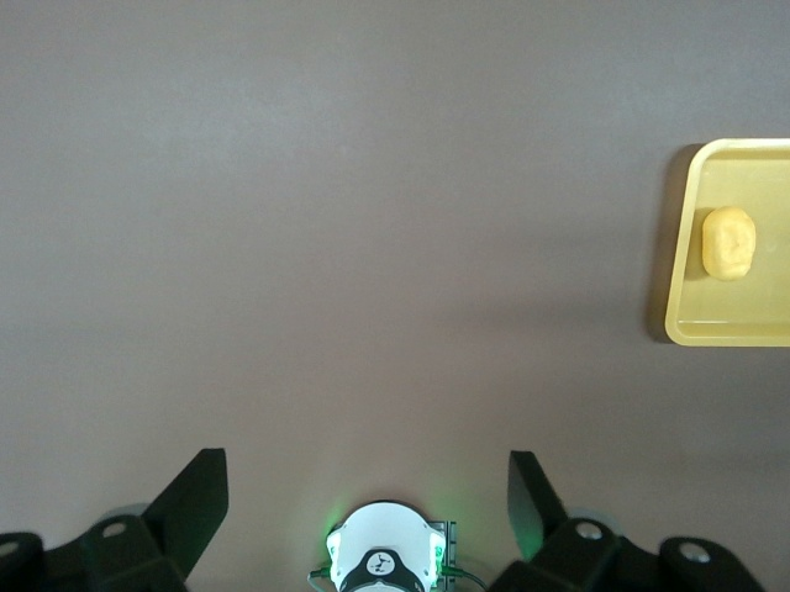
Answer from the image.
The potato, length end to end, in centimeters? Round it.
9
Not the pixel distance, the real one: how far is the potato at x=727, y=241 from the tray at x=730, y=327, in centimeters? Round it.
13
